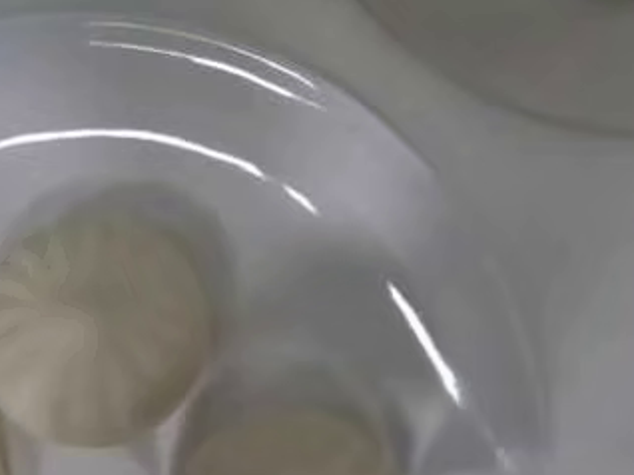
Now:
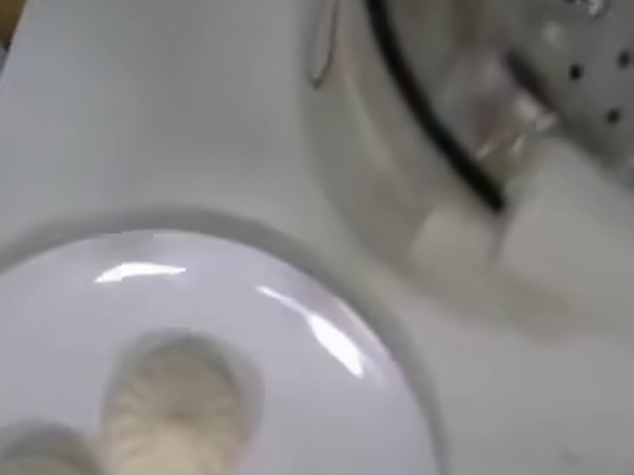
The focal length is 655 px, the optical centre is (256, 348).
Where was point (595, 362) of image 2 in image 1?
out of view
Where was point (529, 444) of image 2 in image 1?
out of view
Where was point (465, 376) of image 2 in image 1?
[559, 213]
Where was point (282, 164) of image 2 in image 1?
out of view
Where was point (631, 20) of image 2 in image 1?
out of view
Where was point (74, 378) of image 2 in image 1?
out of view
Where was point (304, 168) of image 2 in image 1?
out of view
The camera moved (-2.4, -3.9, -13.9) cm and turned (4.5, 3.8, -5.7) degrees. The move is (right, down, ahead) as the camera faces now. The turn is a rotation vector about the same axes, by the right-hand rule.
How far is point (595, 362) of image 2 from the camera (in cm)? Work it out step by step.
Match in image 1: out of view, so can't triangulate
Depth by eye ≈ 41.8 cm
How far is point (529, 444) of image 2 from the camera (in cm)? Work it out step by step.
Match in image 1: out of view, so can't triangulate
Depth by eye ≈ 40.5 cm
